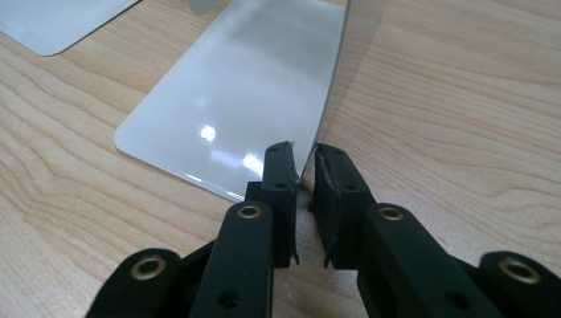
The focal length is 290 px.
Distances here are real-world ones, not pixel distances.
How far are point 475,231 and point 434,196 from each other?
18 millimetres

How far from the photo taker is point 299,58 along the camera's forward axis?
152mm

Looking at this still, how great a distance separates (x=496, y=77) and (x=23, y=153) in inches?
8.91

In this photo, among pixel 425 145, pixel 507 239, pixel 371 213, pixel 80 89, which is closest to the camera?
pixel 371 213

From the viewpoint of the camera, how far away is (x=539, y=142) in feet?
0.407

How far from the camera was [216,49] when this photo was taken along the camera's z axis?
156 mm

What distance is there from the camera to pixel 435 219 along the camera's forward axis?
0.108m

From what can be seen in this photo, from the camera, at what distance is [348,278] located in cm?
9.8

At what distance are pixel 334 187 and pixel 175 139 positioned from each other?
0.080 metres

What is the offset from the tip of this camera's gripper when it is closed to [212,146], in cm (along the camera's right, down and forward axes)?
(-3.8, -1.2, 1.3)

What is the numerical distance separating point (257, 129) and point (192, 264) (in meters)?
0.076

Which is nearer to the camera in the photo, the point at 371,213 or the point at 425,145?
the point at 371,213

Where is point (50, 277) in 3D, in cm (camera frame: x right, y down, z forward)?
(-8.0, 4.1, 9.9)

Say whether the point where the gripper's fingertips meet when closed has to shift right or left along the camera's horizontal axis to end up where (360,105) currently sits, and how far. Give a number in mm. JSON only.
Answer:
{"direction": "right", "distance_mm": 29}

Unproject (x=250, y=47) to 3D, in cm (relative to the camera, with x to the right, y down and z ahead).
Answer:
(-1.6, -6.1, 15.7)

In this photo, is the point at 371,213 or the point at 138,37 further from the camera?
the point at 138,37

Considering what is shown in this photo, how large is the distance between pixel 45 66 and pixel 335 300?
183mm

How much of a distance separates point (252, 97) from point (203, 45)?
48 mm

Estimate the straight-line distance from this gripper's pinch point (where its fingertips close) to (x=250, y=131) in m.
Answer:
0.033

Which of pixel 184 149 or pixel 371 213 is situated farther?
pixel 184 149

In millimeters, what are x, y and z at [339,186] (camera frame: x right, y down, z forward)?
(16, 7, 75)

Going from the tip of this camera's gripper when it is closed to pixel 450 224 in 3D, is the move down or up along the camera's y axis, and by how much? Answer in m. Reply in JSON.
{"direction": "down", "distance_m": 0.018}

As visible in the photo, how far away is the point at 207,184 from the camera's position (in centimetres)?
11.6

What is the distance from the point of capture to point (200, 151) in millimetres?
123

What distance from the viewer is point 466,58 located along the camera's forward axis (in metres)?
0.151

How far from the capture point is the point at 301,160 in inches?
4.06

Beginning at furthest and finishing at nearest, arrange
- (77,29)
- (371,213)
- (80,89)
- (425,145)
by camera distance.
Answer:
(77,29)
(80,89)
(425,145)
(371,213)
